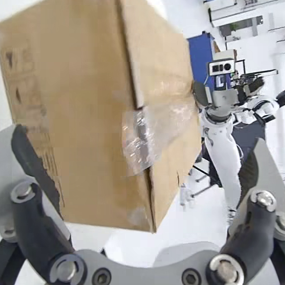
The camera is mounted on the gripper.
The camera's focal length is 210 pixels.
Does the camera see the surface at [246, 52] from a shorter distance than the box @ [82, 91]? No
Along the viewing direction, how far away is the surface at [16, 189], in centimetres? 7.9 centimetres
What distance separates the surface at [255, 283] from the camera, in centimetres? 46.0 centimetres
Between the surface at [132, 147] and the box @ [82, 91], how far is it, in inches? 2.7 inches
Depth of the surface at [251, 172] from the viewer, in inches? 4.2 inches
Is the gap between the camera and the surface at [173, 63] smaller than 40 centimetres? Yes
